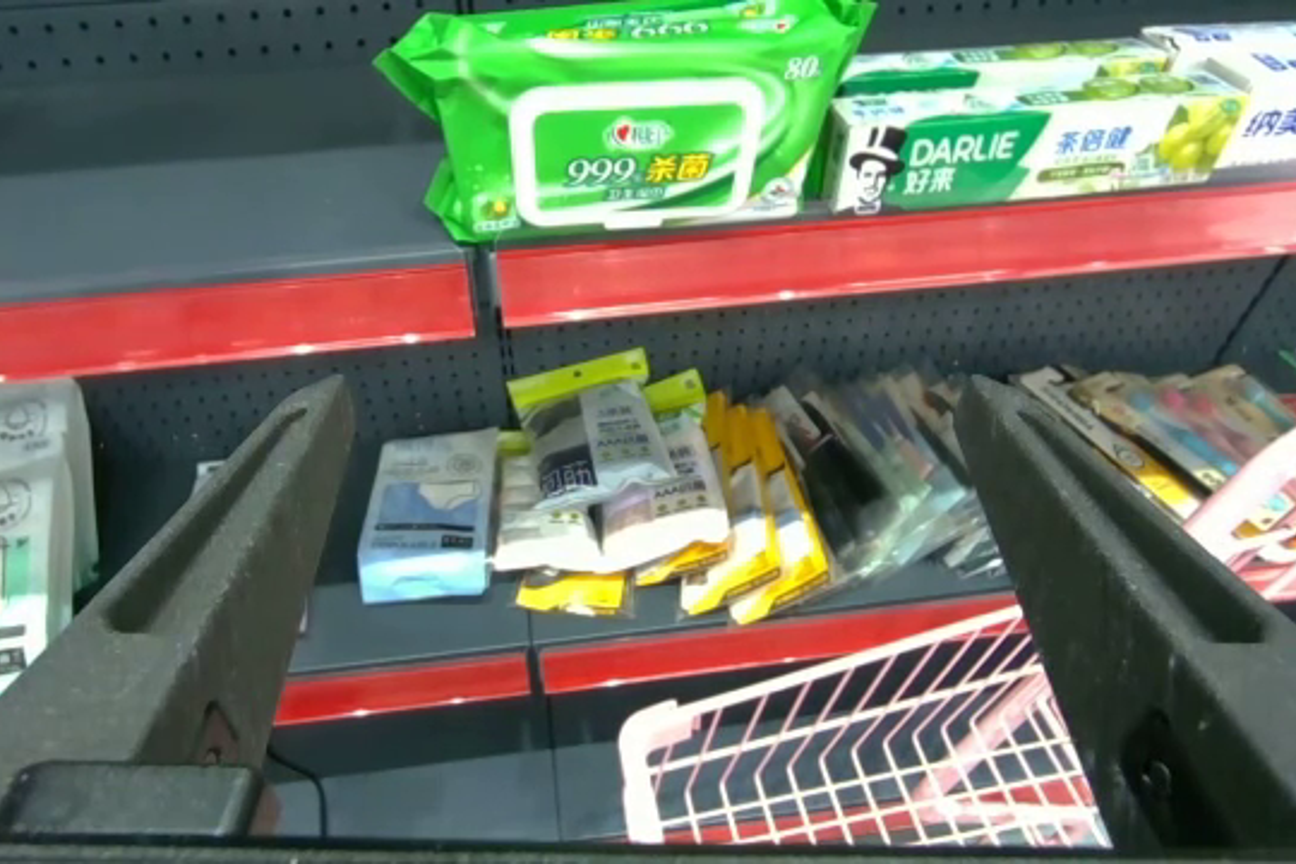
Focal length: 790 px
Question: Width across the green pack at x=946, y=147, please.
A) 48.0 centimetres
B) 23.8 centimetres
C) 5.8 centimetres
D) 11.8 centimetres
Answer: C) 5.8 centimetres

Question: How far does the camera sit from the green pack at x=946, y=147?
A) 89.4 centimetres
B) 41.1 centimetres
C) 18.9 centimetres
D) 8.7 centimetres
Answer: B) 41.1 centimetres

